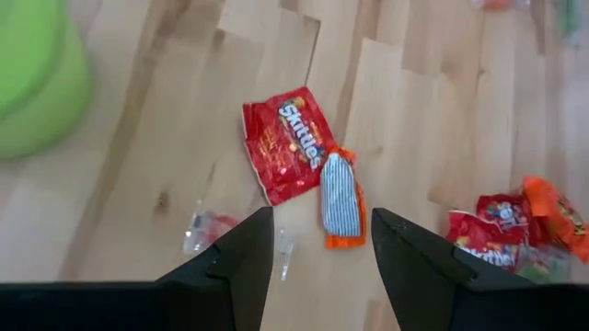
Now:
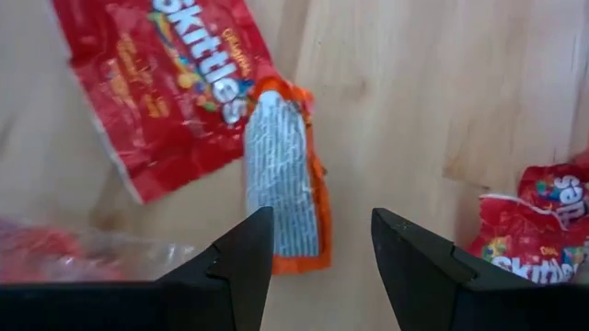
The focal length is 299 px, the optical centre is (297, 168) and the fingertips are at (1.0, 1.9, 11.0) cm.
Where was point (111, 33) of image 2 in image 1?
[261, 126]
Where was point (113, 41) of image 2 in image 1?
[262, 129]
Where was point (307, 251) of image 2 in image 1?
[354, 233]
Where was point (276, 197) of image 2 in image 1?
[339, 204]
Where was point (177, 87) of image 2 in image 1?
[289, 151]
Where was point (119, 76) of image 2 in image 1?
[264, 146]
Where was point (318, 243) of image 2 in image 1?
[360, 229]
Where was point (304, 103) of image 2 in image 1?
[350, 158]
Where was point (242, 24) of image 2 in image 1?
[319, 120]
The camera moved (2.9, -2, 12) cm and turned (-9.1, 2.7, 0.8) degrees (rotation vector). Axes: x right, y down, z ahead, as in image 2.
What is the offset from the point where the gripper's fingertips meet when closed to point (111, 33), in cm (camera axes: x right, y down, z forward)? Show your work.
Same point in image 1: (261, 126)
Lens distortion: small
Without the rotation = (261, 126) rotated by (9.1, -2.7, -0.8) degrees = (244, 76)
Parallax in x = 244 - 111 = 133 px
Pixels from centre = 244 - 297 = -53 px
Depth = (focal length * move right - pixels from centre * move ahead) / parallax = (299 * 2.9 - (-53) * 12) / 133 = (867.1 - (-636)) / 133 = 1503.1 / 133 = 11.3 cm
Right of the camera = (x - centre x) * depth / focal length = (111 - 297) * 11.3 / 299 = -7.0 cm
Down from the camera = (y - centre y) * depth / focal length = (33 - 168) * 11.3 / 299 = -5.1 cm
Offset = (right, down, depth) - fingertips = (-7.0, -5.1, 11.3) - (1.0, 1.9, 11.0) = (-8.0, -7.0, 0.3) cm
Would the fingertips close on that exact spot? no
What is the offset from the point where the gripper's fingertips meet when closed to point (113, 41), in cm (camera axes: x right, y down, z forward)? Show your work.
Same point in image 1: (262, 129)
Lens distortion: small
Without the rotation = (262, 129) rotated by (9.1, -2.7, -0.8) degrees = (245, 79)
Parallax in x = 245 - 113 = 132 px
Pixels from centre = 245 - 297 = -52 px
Depth = (focal length * move right - pixels from centre * move ahead) / parallax = (299 * 2.9 - (-52) * 12) / 132 = (867.1 - (-624)) / 132 = 1491.1 / 132 = 11.3 cm
Right of the camera = (x - centre x) * depth / focal length = (113 - 297) * 11.3 / 299 = -7.0 cm
Down from the camera = (y - centre y) * depth / focal length = (41 - 168) * 11.3 / 299 = -4.8 cm
Offset = (right, down, depth) - fingertips = (-7.0, -4.8, 11.3) - (1.0, 1.9, 11.0) = (-8.0, -6.7, 0.3) cm
Would the fingertips close on that exact spot? no
